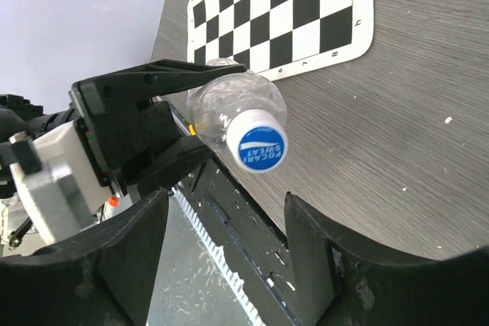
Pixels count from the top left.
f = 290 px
**Relative to the gripper's fingertips, what are the x, y and z of the bottle? Camera axes x right, y down, z forward; units m.**
(0.008, -0.050, 0.029)

